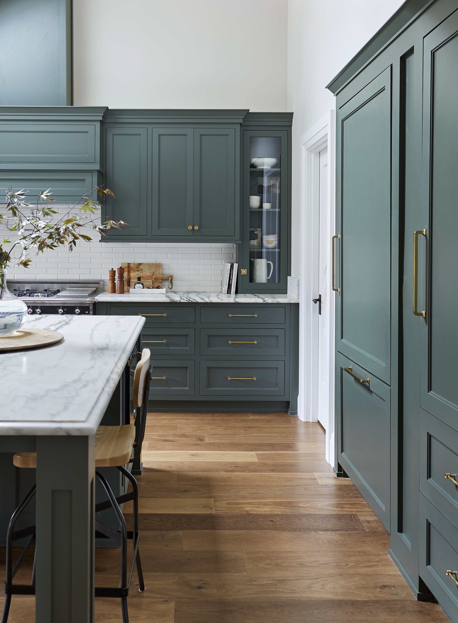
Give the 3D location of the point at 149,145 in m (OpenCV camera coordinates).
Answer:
(-0.69, -1.43, 4.28)

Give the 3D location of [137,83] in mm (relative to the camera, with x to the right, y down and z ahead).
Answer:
(-860, -2132, 4648)

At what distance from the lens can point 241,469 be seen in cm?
306

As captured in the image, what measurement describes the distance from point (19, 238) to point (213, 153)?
195 centimetres

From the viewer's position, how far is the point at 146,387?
77.3 inches

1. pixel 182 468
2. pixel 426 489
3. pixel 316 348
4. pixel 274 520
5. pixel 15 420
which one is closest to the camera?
pixel 15 420

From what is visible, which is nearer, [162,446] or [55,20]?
[162,446]

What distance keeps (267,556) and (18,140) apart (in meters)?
3.73

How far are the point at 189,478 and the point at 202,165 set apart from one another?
8.64 feet

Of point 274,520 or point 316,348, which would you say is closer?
point 274,520

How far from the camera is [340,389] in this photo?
2859 mm

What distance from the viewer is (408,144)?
1.94m

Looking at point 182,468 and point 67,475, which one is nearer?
point 67,475

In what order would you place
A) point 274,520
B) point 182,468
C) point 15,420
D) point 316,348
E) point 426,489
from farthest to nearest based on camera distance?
point 316,348 → point 182,468 → point 274,520 → point 426,489 → point 15,420

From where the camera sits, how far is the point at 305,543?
2.27m

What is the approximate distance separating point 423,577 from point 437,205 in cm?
135

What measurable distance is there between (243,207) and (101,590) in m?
3.35

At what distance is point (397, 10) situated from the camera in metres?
1.95

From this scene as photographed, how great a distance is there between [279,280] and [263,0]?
265cm

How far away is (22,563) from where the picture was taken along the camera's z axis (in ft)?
6.85

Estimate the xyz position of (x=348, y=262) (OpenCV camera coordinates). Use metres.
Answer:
(0.65, -0.26, 2.70)

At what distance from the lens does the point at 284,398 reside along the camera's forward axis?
425 cm

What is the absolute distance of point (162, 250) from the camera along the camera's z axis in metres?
4.73
